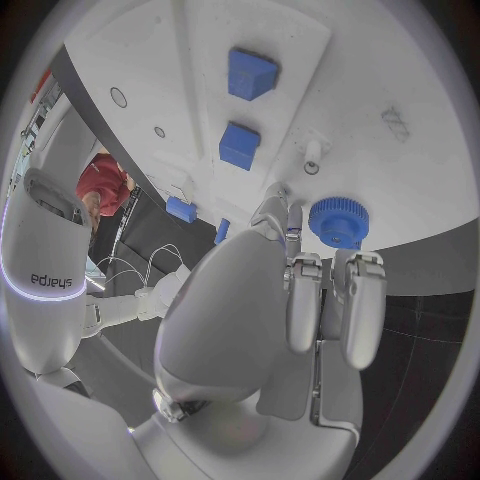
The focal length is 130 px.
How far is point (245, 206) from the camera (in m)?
0.178
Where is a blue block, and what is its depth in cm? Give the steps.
Pixel: (237, 147)
Edges: (231, 163), (245, 129)
Size in pixels = √((245 - 231)² + (163 - 129)²) = 37 px
Actual size ≈ 2.0 cm
Depth = focal length · actual size / size in pixels = 130 · 2.0 / 37 = 7.0 cm
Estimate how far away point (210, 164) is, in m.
0.132
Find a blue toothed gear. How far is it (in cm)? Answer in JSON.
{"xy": [340, 222], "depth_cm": 10.0}
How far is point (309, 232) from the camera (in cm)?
16.9
